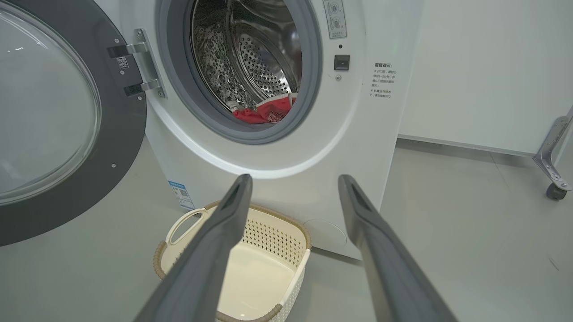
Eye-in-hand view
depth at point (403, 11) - 25.0 centimetres
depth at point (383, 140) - 33.9 centimetres
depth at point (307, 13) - 29.9 centimetres
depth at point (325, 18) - 29.5 centimetres
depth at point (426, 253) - 55.5 centimetres
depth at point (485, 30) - 63.5 centimetres
